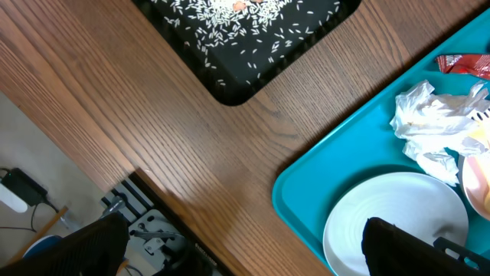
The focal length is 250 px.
Q: If only the small red wrapper at pixel [472, 64] can move, must it move right to line up with the gripper?
A) Yes B) No
A: B)
Q: With the small red wrapper at pixel [472, 64] as reference, pick right or left: where is the black tray at pixel [227, 70] in the image?
A) left B) right
A: A)
